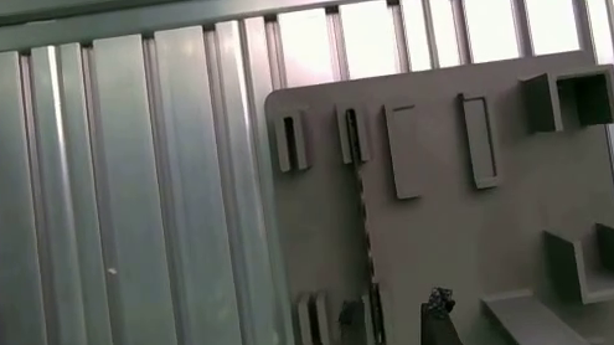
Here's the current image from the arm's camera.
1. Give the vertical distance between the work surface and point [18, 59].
~0.0 cm
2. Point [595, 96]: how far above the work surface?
~3.0 cm
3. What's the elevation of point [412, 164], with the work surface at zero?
~1.6 cm
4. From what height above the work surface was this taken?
~31.0 cm
